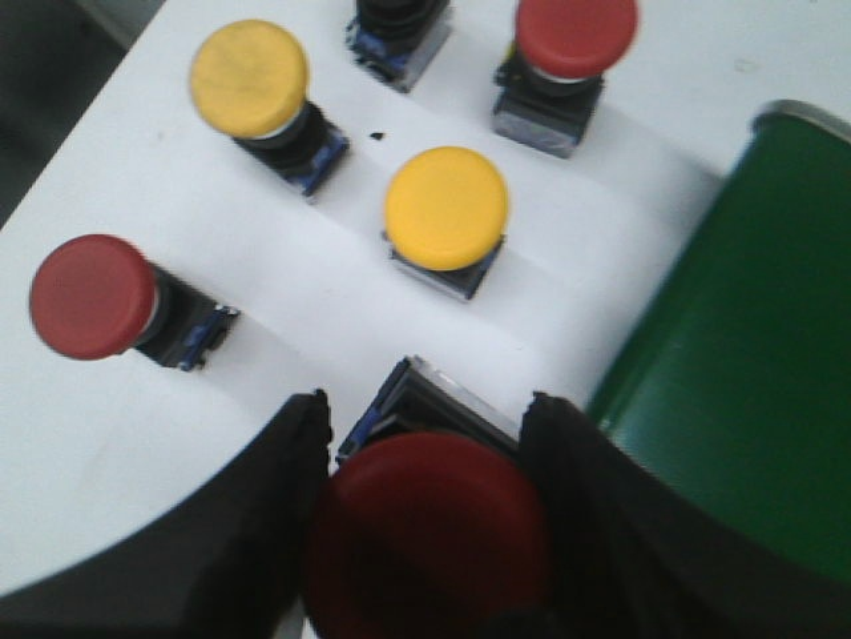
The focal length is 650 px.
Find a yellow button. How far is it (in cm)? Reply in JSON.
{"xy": [446, 211], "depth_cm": 21.5}
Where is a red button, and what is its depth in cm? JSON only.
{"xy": [427, 534], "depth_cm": 9.9}
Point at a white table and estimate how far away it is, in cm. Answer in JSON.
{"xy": [306, 293], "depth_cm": 27.5}
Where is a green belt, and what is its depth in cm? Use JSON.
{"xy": [746, 332], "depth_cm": 21.0}
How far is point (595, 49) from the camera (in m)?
0.22
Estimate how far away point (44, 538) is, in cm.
26.9
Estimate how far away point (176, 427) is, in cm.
27.4
